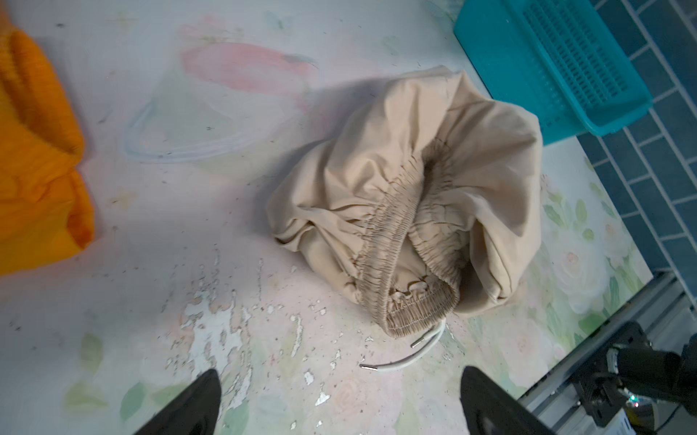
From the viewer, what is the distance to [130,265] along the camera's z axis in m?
0.234

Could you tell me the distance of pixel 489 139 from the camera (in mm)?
250

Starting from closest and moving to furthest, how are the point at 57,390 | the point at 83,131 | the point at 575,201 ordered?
the point at 57,390
the point at 83,131
the point at 575,201

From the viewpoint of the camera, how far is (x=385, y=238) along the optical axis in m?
0.239

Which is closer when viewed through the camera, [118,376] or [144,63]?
[118,376]

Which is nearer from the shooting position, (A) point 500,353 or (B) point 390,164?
(B) point 390,164

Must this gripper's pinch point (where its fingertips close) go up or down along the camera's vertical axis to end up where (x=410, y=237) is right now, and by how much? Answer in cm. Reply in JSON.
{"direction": "up", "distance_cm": 4.9}

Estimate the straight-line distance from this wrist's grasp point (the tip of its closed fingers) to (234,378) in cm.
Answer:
19.4

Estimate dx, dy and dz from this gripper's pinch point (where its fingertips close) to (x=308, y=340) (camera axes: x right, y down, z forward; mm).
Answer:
(-34, 57, 175)

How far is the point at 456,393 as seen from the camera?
31.2cm

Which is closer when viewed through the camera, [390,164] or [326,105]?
[390,164]

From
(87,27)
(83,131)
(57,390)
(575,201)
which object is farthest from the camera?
(575,201)

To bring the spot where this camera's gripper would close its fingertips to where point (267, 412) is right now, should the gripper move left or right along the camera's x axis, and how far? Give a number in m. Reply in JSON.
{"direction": "left", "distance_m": 0.070}

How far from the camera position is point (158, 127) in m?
0.273

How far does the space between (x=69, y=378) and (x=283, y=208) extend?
0.723 ft

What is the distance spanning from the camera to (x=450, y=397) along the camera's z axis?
30.8 cm

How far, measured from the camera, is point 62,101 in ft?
0.766

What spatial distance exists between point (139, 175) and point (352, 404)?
322 mm

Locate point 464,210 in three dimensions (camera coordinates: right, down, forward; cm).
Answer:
(11.6, -2.2, 22.6)

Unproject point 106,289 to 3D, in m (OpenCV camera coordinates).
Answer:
(-0.214, 0.045, 0.225)

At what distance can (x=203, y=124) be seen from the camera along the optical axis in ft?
0.949

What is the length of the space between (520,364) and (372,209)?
324mm

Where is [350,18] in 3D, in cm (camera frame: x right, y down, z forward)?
(1.9, -34.6, 41.6)

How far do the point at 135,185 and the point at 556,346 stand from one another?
23.97 inches

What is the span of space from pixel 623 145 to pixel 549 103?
0.271 m

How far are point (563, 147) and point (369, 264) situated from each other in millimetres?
577

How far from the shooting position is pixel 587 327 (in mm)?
418
